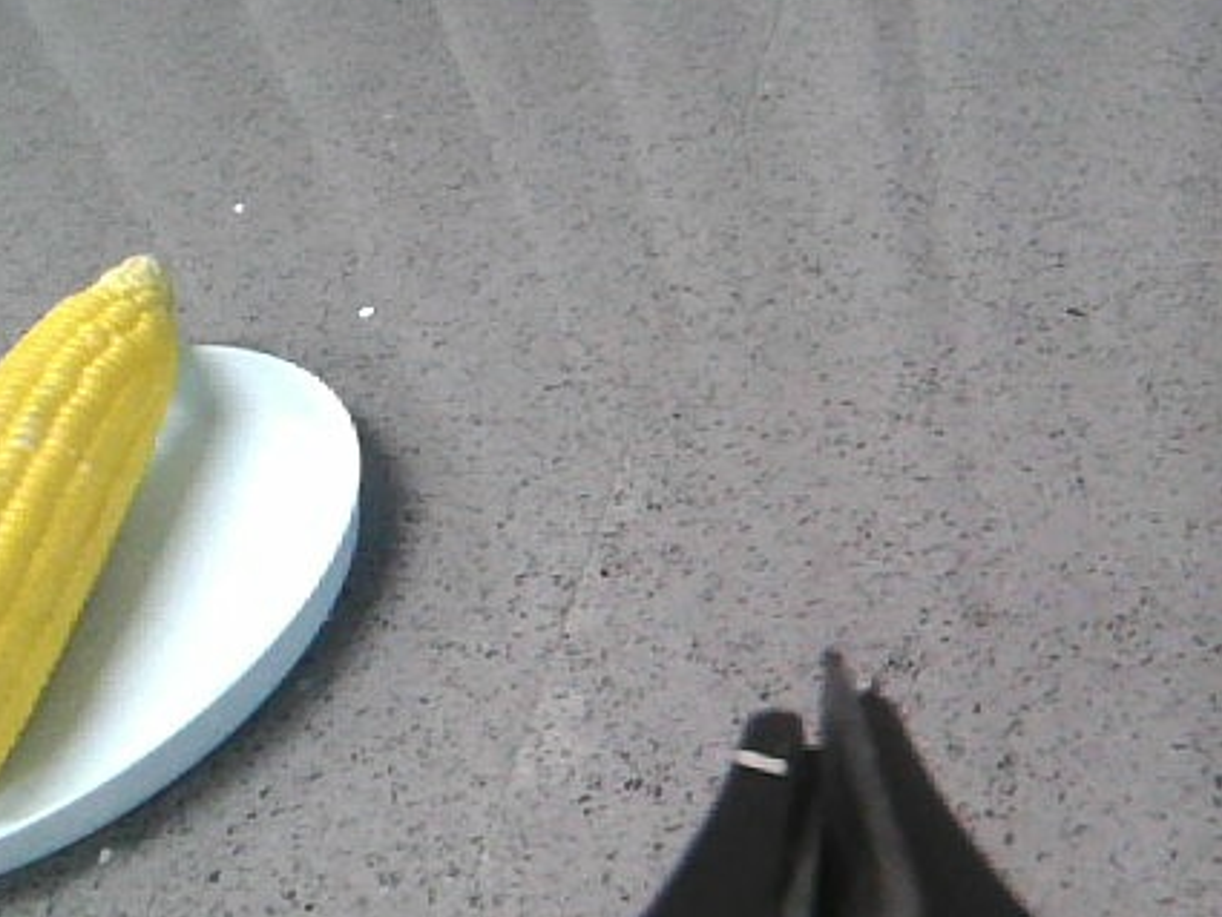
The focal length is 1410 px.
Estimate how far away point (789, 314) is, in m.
0.43
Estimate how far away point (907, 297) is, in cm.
42.4
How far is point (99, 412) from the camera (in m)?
0.38
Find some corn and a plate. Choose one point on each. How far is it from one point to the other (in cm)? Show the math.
Corn: at (10, 515), depth ≈ 34.3 cm
Plate: at (219, 582), depth ≈ 37.1 cm
Gap across the image ≈ 4.3 cm
Depth gap = 37.1 - 34.3 = 2.8 cm
Straight-line distance = √(gap across the image² + depth gap²) = √(4.3² + 2.8²) = 5.1 cm
